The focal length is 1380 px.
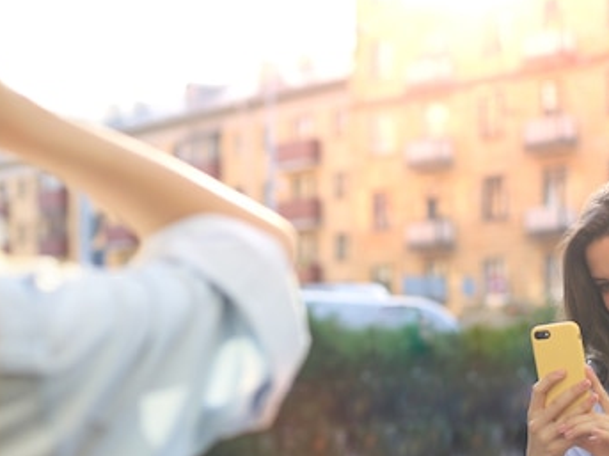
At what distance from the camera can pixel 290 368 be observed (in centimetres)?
137

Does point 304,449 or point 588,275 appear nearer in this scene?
point 588,275

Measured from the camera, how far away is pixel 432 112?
4897 cm

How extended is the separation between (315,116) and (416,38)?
8.86 m

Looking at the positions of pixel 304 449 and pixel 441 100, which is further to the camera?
pixel 441 100

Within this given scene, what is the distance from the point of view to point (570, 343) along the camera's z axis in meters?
2.55

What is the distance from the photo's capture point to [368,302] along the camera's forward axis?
15876 millimetres

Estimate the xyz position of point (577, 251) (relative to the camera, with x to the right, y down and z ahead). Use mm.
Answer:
(592, 50, 2967)

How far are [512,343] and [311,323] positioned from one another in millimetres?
2050

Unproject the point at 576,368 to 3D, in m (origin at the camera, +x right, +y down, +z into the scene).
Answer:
(0.50, 0.26, 2.53)

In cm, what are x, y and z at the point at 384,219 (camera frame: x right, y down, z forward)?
(298, -33, 5144)

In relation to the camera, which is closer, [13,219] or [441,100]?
[441,100]

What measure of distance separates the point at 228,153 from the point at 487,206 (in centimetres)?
1834

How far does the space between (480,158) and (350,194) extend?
975 centimetres

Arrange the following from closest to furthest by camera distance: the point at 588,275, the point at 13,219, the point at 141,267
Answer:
the point at 141,267, the point at 588,275, the point at 13,219

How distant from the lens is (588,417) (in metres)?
2.50

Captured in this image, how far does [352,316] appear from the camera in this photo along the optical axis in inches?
580

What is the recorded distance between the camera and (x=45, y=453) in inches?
47.3

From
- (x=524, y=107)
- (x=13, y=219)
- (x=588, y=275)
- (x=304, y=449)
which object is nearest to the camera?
(x=588, y=275)

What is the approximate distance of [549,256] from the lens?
44.1 m

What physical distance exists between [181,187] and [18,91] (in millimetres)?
190

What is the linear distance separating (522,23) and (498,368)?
3365cm

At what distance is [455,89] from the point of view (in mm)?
47840
